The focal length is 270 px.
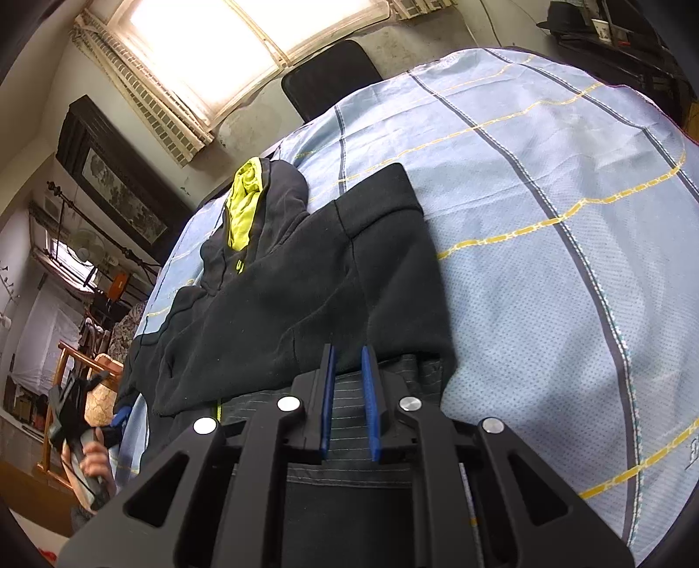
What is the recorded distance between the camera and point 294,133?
20.10 inches

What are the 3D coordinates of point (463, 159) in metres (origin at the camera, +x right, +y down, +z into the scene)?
(0.104, -0.112, 0.203)

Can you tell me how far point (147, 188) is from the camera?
1.29 metres

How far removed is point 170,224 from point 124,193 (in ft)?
1.45

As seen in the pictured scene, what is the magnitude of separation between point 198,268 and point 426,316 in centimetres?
37.1

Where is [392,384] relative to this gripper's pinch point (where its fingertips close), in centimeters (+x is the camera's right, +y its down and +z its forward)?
(1.5, -0.2, -4.0)

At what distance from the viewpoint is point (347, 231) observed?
0.593ft

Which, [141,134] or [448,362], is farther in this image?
[141,134]

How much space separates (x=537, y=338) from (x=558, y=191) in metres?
0.11

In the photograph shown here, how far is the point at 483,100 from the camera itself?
241 millimetres

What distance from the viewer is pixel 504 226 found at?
14.9 centimetres

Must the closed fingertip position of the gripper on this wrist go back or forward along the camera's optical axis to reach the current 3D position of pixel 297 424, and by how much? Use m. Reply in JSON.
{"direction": "back", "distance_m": 0.058}

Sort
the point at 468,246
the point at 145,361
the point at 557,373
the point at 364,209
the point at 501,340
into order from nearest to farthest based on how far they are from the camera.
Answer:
1. the point at 557,373
2. the point at 501,340
3. the point at 468,246
4. the point at 364,209
5. the point at 145,361

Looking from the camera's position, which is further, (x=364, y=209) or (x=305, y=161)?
(x=305, y=161)

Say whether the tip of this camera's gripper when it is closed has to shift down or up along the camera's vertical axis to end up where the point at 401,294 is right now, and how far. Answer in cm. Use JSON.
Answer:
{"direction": "up", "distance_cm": 3.2}

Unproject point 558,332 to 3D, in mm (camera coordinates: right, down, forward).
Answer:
(105, 23, 100)

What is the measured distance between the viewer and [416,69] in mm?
390

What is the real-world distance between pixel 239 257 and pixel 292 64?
45.80 inches

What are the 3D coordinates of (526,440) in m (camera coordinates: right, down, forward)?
(0.080, 0.069, 0.084)

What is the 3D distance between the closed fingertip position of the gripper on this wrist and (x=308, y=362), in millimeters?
38

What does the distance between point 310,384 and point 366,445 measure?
53 mm

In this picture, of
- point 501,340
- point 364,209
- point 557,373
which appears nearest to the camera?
point 557,373

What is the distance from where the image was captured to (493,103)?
0.748 feet

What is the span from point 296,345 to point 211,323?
0.11m

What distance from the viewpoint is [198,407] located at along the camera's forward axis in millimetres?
198

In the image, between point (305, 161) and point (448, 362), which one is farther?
point (305, 161)

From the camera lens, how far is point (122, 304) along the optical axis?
237.2 centimetres
